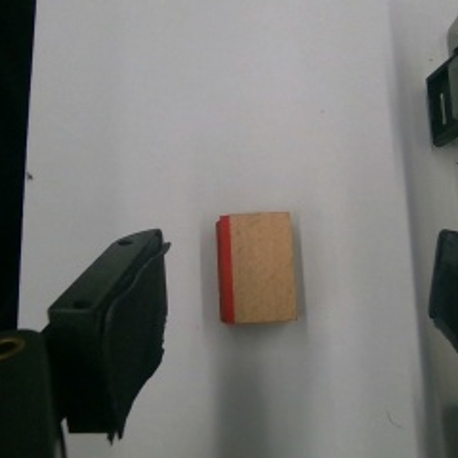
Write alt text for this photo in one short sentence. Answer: A tan block with a red edge sits on a white surface between dark gripper fingers.
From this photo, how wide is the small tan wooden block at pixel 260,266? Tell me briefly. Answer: About 0.025 meters across.
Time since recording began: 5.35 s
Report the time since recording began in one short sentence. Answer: The time since recording began is 5.35 s.
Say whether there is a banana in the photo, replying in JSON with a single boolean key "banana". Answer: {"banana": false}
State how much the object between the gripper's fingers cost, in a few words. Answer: Can't tell from the photo.
